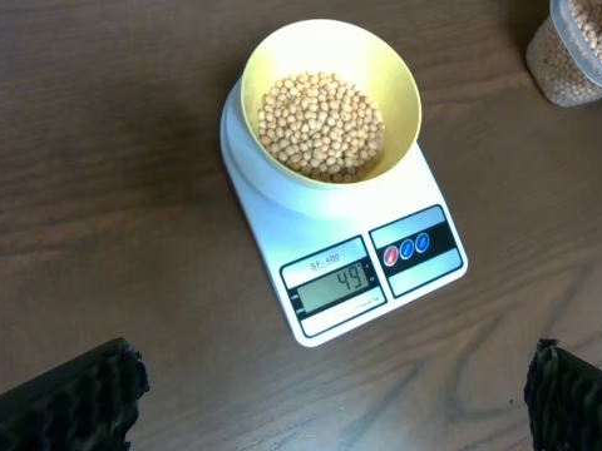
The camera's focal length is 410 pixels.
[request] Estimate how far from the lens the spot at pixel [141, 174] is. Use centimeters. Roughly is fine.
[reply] About 32 cm.
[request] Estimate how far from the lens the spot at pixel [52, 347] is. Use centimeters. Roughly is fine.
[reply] About 28 cm.
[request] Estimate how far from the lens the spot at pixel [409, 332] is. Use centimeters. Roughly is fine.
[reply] About 31 cm.
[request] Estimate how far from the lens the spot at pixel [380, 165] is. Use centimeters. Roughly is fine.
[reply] About 29 cm.
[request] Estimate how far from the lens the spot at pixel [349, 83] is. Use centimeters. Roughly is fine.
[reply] About 31 cm.
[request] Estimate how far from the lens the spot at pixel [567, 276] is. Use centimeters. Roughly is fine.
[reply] About 35 cm.
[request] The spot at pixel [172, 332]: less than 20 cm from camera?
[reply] No.
